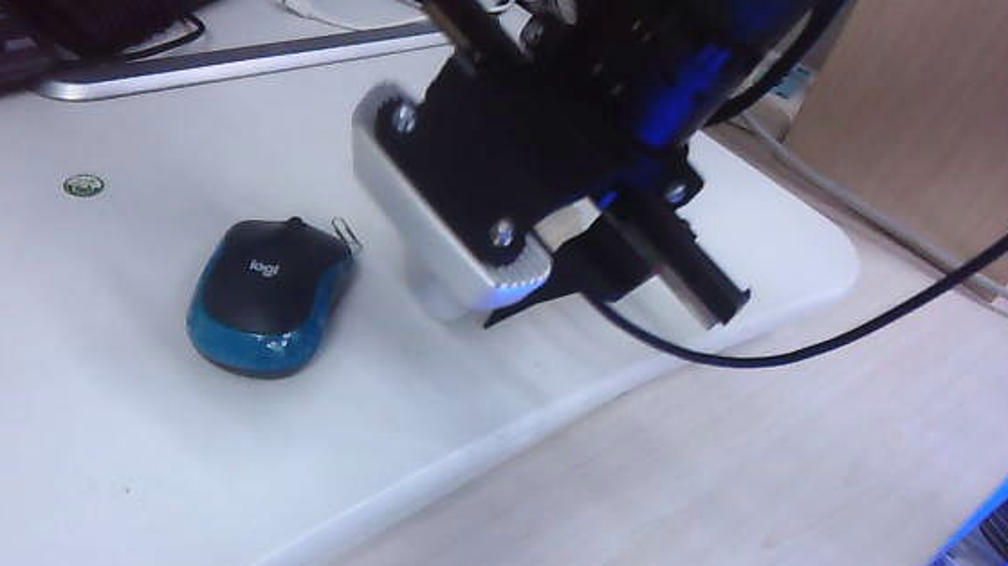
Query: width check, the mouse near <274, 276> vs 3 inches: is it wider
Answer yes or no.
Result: no
